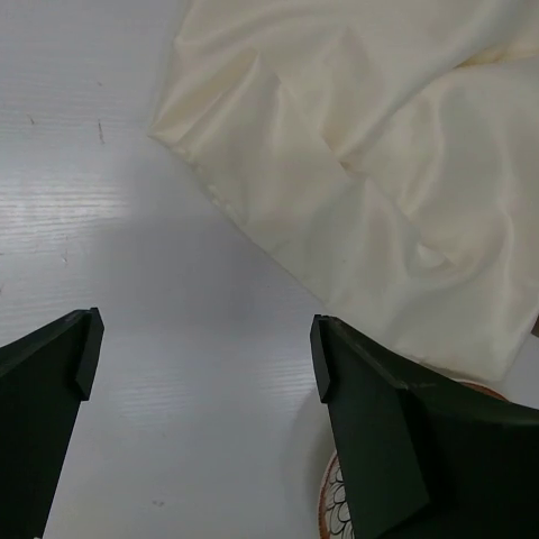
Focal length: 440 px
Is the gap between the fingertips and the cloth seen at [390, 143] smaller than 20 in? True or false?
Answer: True.
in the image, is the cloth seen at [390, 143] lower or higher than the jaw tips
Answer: Higher.
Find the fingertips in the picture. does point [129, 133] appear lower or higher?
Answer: Higher.
